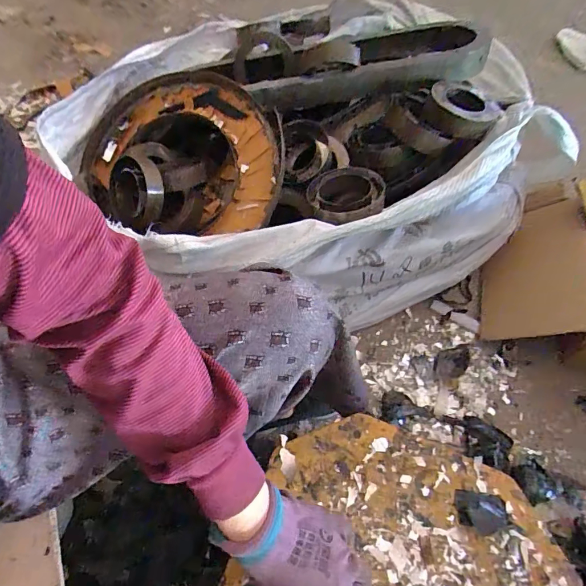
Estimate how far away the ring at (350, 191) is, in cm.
64.1
